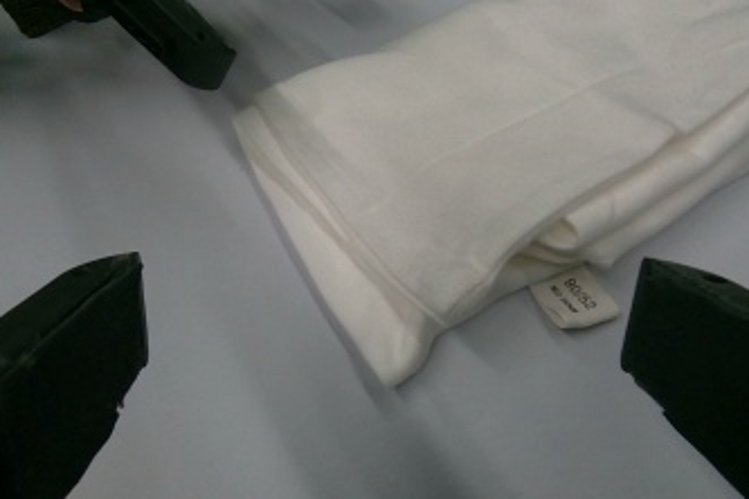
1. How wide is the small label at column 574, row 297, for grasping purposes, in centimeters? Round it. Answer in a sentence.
For the small label at column 574, row 297, the width is 2 centimeters.
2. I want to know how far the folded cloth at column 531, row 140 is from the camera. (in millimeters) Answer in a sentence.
The folded cloth at column 531, row 140 is at a depth of 172 millimeters.
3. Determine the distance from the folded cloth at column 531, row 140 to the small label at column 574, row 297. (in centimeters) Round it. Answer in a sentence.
A string stretched from the folded cloth at column 531, row 140 to the small label at column 574, row 297 would measure 6 centimeters.
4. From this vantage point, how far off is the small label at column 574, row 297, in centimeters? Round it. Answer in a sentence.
The small label at column 574, row 297 is at a depth of 16 centimeters.
